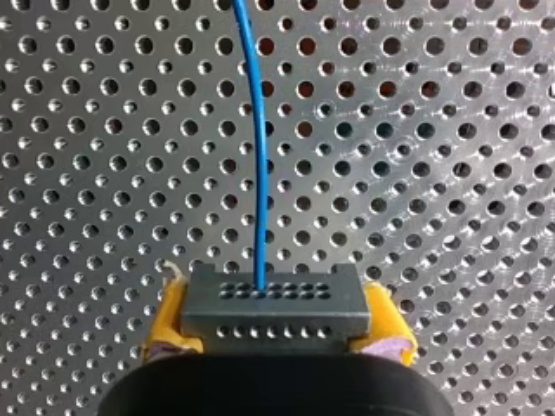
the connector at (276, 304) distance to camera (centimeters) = 11.1
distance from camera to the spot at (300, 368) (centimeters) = 8.3
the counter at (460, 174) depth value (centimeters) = 27.4
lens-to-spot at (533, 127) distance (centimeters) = 26.2
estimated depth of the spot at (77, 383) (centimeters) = 33.3
